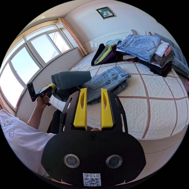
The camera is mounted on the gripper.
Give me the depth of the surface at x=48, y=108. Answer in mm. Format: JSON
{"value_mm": 1018}
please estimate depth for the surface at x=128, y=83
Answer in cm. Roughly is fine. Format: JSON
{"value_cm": 27}
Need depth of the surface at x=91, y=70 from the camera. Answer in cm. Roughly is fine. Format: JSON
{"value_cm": 59}
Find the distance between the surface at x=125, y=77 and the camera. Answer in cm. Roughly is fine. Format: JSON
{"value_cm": 25}
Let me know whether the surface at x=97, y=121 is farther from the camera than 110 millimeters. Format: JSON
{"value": true}
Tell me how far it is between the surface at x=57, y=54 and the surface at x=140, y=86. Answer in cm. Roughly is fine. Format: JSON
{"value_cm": 204}
